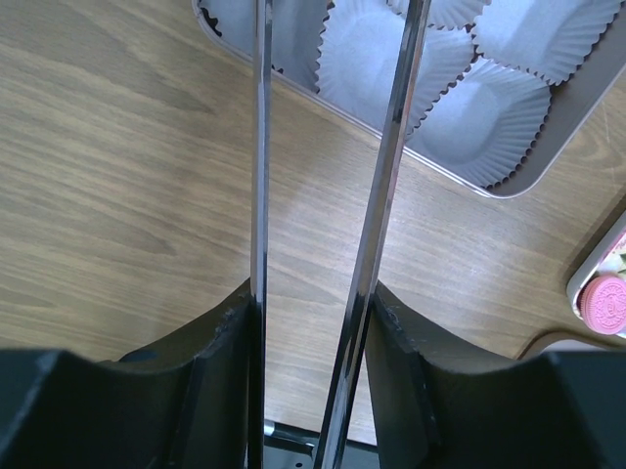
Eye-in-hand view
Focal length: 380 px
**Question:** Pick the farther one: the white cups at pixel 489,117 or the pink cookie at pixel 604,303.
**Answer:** pink cookie

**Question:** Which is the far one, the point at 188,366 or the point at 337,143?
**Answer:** point at 337,143

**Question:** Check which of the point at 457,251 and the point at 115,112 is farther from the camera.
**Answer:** point at 457,251

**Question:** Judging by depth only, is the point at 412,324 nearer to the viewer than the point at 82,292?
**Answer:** Yes

